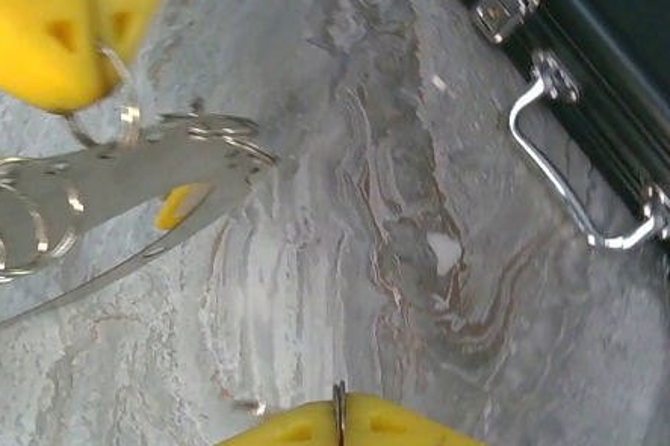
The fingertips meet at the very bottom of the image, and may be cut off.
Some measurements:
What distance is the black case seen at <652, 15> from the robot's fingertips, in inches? I estimate 12.4 inches.
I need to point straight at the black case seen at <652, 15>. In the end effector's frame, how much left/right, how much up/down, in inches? It's 6.8 inches right and 1.2 inches up.
